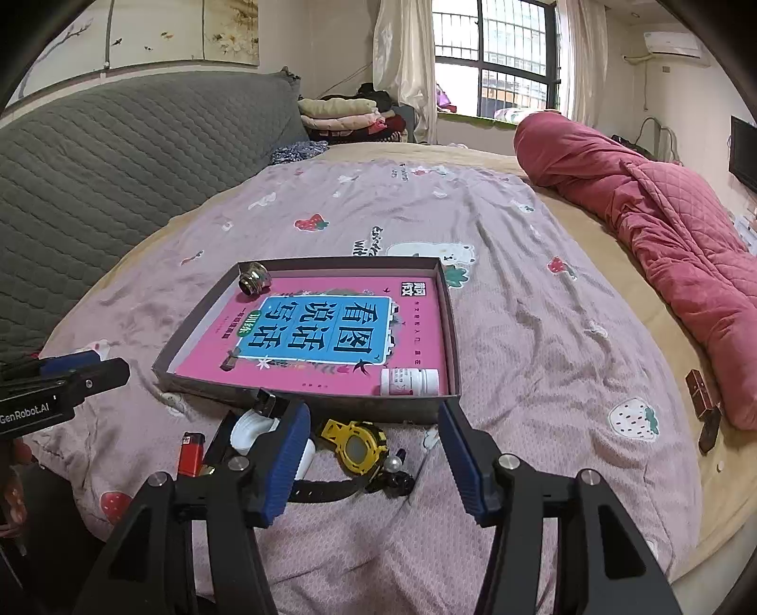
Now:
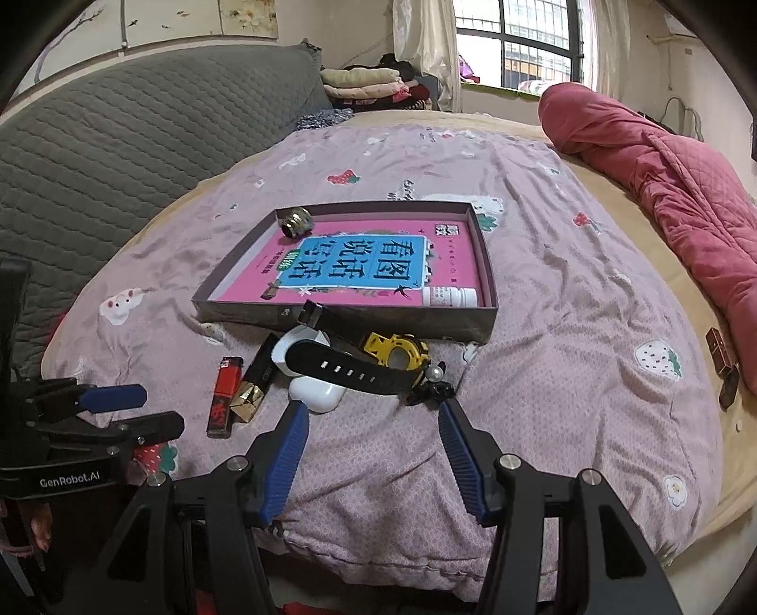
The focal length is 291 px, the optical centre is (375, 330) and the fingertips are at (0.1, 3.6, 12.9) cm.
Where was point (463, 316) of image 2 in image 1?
[424, 402]
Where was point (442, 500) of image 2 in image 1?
[400, 587]
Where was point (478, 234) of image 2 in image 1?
[445, 296]
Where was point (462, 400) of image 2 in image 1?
[421, 490]
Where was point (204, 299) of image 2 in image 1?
[163, 369]
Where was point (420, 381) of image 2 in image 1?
[377, 474]
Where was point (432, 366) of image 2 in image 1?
[390, 457]
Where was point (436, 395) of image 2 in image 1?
[395, 486]
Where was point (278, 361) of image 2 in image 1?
[236, 447]
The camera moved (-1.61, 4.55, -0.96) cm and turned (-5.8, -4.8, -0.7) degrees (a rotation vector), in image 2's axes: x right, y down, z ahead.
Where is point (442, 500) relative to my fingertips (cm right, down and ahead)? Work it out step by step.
Match in image 1: (400, 587)
Lens distortion: too large to triangulate
Depth by eye ≈ 15.5 cm
Right of the camera ≈ 4.1 cm
Down from the camera ≈ 10.5 cm
From the fingertips = (right, down, depth) − fingertips = (4.1, 10.5, 15.5) − (0.1, 3.6, 12.9) = (4.0, 6.9, 2.6) cm
Between the fingers? no
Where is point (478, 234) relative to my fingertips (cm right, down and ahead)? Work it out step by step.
Match in image 1: (445, 296)
Lens distortion: too large to triangulate
Depth by eye ≈ 31.3 cm
Right of the camera ≈ 12.0 cm
Down from the camera ≈ -11.3 cm
From the fingertips = (right, down, depth) − fingertips = (12.0, -11.3, 31.3) − (0.1, 3.6, 12.9) = (11.9, -14.9, 18.4) cm
Between the fingers? no
